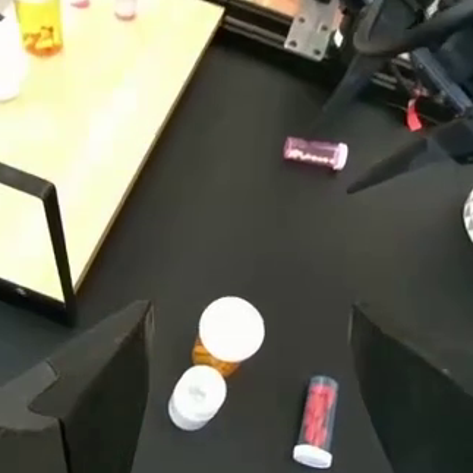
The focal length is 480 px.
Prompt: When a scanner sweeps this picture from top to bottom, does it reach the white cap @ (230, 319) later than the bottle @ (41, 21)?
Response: yes

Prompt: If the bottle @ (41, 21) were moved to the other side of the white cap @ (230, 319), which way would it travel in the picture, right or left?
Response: right

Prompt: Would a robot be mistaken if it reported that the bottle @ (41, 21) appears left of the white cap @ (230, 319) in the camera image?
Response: no

